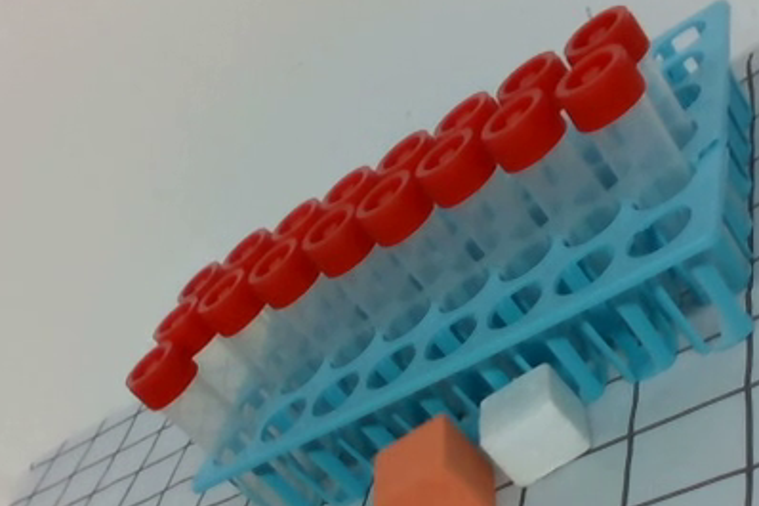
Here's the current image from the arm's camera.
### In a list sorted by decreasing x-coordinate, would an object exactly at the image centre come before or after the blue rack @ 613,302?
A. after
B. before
A

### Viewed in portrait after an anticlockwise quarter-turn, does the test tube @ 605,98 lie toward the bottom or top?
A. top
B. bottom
A

